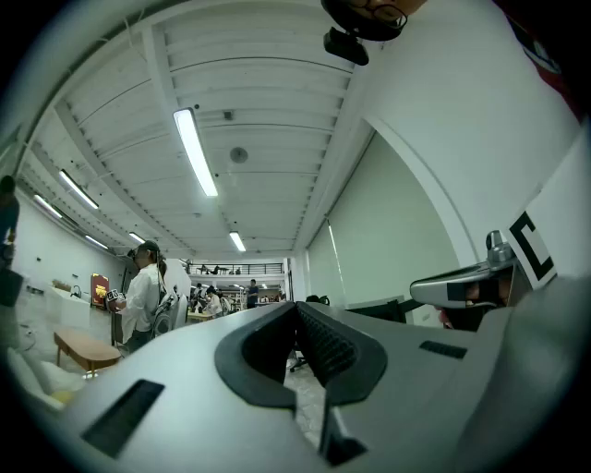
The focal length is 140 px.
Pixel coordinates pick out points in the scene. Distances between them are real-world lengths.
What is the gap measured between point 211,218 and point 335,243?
277.6cm

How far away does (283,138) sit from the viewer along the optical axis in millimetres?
1640

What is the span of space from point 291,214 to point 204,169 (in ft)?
7.009

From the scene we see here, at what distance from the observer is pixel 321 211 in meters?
2.691

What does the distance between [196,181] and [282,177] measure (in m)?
1.470

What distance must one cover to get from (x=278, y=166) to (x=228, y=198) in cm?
117.5

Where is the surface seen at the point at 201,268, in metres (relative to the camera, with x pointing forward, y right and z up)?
(4.356, -3.277, -1.303)

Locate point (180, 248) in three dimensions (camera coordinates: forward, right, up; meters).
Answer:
(3.686, -3.584, -0.545)

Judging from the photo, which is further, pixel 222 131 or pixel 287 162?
pixel 287 162

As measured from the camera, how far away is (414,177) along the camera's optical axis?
929 mm

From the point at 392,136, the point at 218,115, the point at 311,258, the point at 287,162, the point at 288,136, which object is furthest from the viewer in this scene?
the point at 311,258

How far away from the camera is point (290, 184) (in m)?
2.419

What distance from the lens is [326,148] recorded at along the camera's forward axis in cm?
183.4

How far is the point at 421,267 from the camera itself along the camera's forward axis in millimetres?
900

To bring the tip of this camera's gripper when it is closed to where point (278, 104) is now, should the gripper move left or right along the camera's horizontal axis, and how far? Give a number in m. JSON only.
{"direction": "left", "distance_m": 0.185}

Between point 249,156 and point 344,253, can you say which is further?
point 344,253

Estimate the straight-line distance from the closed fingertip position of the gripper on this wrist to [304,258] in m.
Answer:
4.122

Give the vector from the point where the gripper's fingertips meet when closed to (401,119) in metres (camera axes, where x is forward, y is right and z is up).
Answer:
(0.612, 0.797, 0.899)

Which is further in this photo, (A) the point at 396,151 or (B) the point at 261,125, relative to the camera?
(B) the point at 261,125

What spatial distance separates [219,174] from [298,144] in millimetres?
1309

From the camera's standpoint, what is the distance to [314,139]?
169.6 centimetres

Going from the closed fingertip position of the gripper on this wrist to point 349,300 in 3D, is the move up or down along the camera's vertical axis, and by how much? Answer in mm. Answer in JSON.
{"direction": "down", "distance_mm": 1034}

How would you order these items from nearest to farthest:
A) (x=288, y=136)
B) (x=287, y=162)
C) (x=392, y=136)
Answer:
(x=392, y=136) → (x=288, y=136) → (x=287, y=162)

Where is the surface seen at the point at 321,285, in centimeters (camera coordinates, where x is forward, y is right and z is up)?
(314.1, 65.2, -125.8)

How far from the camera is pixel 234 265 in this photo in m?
4.541

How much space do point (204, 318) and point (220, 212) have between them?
9.886 feet

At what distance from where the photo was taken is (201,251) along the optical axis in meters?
4.164
